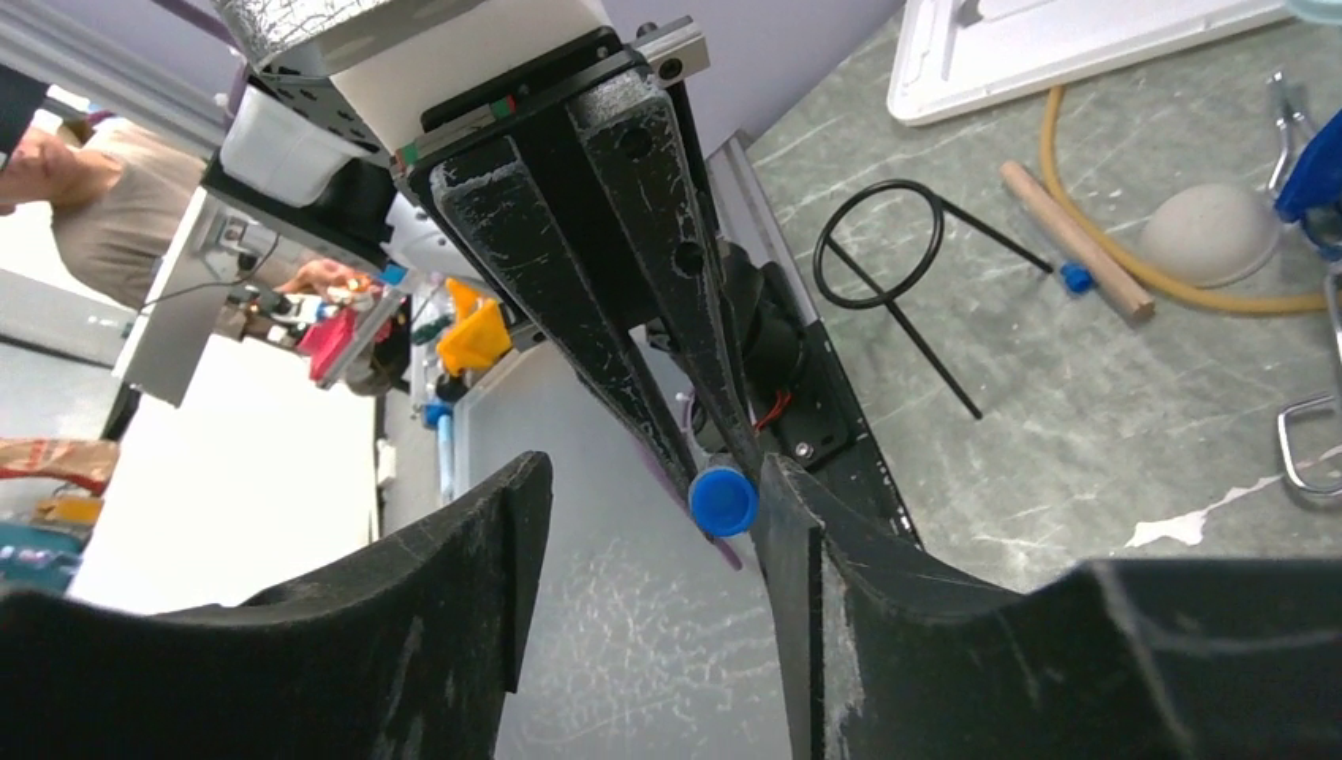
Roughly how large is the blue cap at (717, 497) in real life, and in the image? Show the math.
Real size ≈ 1.4 cm
Edges: (697, 476), (747, 527)
Apparent size = √((747 − 697)² + (527 − 476)²) = 71 px
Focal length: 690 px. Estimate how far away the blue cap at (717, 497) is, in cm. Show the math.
Distance from the camera = focal length × real size ÷ apparent size = 690 × 1.4 ÷ 71 = 13.6 cm
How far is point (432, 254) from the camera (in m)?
0.472
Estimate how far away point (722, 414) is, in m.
0.187
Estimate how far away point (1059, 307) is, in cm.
43.1
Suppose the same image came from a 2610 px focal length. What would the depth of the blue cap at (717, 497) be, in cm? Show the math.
Distance from the camera = focal length × real size ÷ apparent size = 2610 × 1.4 ÷ 71 = 51.5 cm
